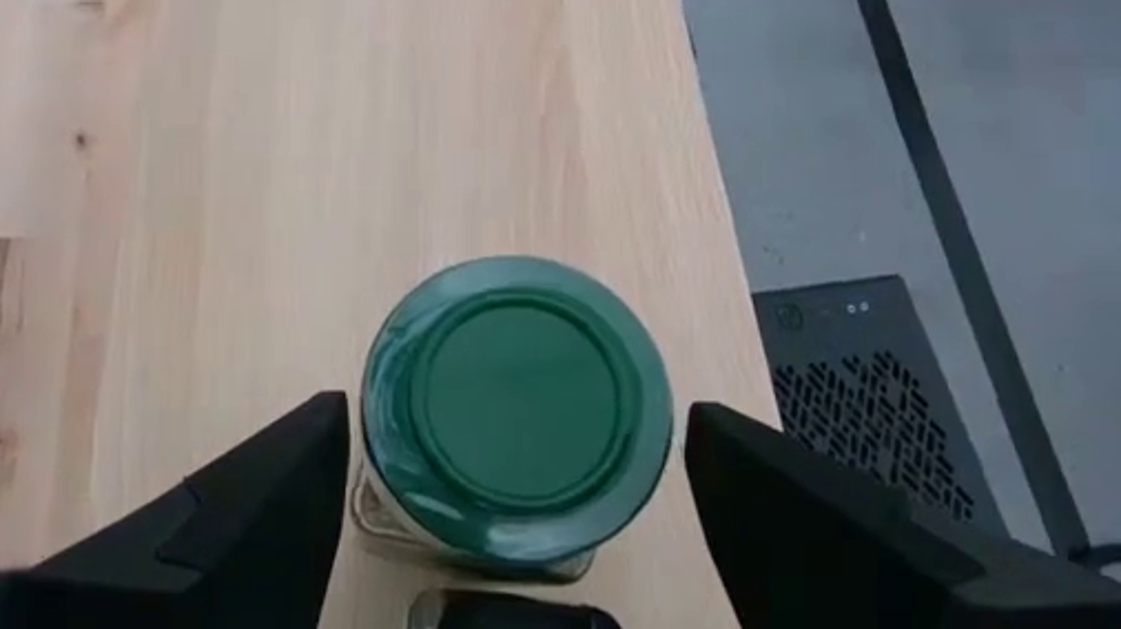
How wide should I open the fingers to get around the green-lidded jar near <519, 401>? The green-lidded jar near <519, 401>: about 45 mm.
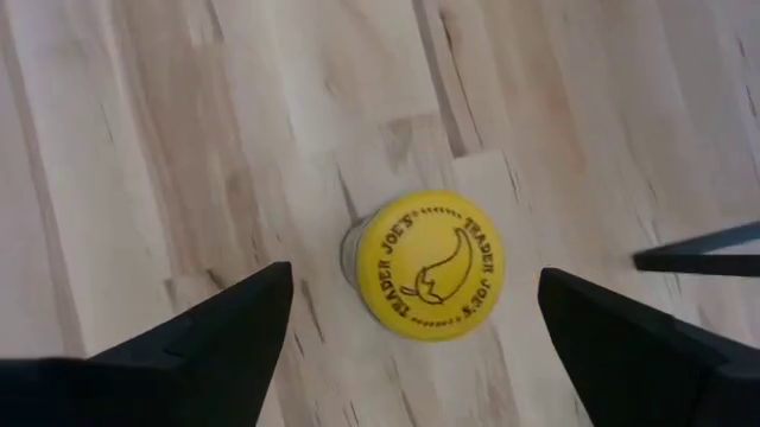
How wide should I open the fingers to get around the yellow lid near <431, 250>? The yellow lid near <431, 250>: about 47 mm.
